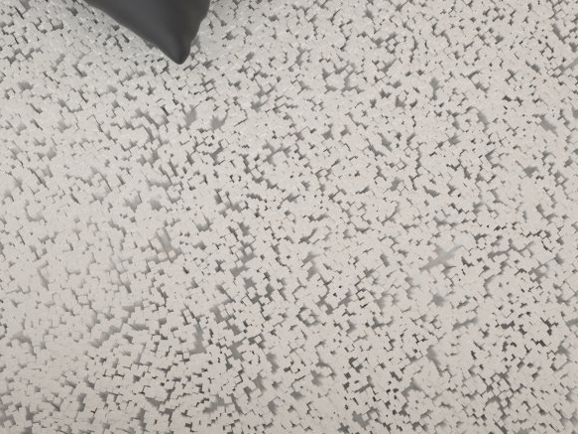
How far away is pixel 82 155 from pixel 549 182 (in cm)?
75

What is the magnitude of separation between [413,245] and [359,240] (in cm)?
9

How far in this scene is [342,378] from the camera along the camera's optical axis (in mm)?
1368

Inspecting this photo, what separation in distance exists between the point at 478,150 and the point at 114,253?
1.98 feet

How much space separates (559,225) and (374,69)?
0.39 metres

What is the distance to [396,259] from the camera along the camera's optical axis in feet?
4.56

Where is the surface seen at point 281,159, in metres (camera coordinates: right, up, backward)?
(-0.01, 0.09, -1.40)

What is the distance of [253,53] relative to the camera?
1424mm

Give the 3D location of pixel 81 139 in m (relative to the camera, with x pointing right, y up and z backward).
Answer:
(-0.33, 0.12, -1.40)

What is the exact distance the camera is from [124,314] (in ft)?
4.50

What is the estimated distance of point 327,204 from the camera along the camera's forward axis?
1393 mm

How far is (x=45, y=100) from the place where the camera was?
139 cm

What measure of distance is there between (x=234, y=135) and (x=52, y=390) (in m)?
0.48

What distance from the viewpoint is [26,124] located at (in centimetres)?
139

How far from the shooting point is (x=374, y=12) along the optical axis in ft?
4.66

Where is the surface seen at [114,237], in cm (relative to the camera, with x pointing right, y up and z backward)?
(-27, -3, -138)

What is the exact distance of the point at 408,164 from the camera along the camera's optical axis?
55.3 inches

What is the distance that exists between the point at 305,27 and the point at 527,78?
1.24 feet
